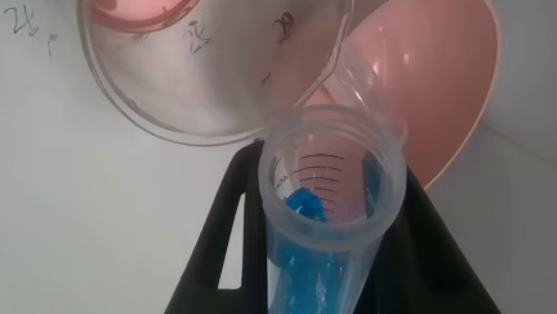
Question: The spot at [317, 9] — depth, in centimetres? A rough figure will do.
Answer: 25 centimetres

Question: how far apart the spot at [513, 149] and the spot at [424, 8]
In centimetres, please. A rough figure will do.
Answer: 24 centimetres

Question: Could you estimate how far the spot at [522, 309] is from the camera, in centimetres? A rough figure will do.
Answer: 42 centimetres

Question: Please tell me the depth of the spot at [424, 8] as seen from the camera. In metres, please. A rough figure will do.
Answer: 0.23 metres

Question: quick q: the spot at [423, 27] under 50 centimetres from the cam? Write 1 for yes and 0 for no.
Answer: 1

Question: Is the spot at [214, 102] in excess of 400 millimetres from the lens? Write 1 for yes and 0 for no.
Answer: 0

